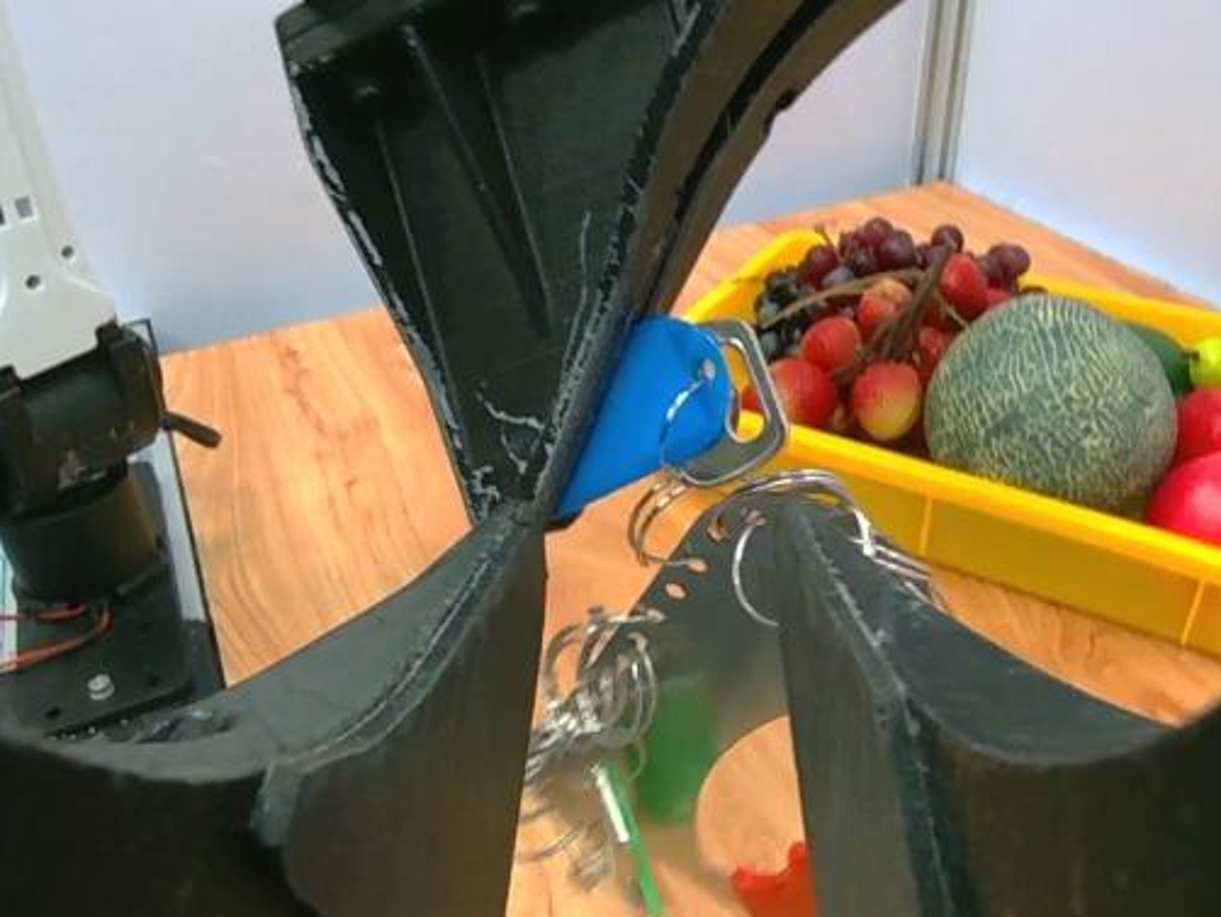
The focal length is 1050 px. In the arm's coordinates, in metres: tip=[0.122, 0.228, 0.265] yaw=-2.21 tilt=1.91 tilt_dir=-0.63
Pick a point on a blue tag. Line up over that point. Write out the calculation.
Blue tag: pixel (667, 353)
Where the gripper would land: below the image
Offset right in the image ≈ 0.006 m
Offset up in the image ≈ 0.021 m
Image right, in the arm's axes = (cos(yaw), sin(yaw)) = (cos(-2.21), sin(-2.21)) = (-0.597, -0.803)
Image up, in the arm's axes = (-sin(yaw), cos(yaw)) = (0.803, -0.597)
Move = offset right × image right + offset up × image up = 0.006 × (-0.597, -0.803) + 0.021 × (0.803, -0.597) = (0.013, -0.017) m
New position = tip + move = (0.122, 0.228) + (0.013, -0.017) = (0.135, 0.211) m
Length of the move = √(0.013² + (-0.017)²) = 0.021 m
Already lined up (within 0.02 m)? 0.021 ≥ 0.02, so no
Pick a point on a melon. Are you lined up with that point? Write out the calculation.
Melon: pixel (1047, 409)
Where the gripper would land: below the image
Offset right in the image ≈ 0.173 m
Offset up in the image ≈ 0.290 m
Image right, in the arm's axes = (cos(yaw), sin(yaw)) = (cos(-2.21), sin(-2.21)) = (-0.597, -0.803)
Image up, in the arm's axes = (-sin(yaw), cos(yaw)) = (0.803, -0.597)
Move = offset right × image right + offset up × image up = 0.173 × (-0.597, -0.803) + 0.290 × (0.803, -0.597) = (0.130, -0.312) m
New position = tip + move = (0.122, 0.228) + (0.130, -0.312) = (0.252, -0.084) m
Length of the move = √(0.130² + (-0.312)²) = 0.338 m
Lined up (within 0.02 m)? 0.338 ≥ 0.02, so no
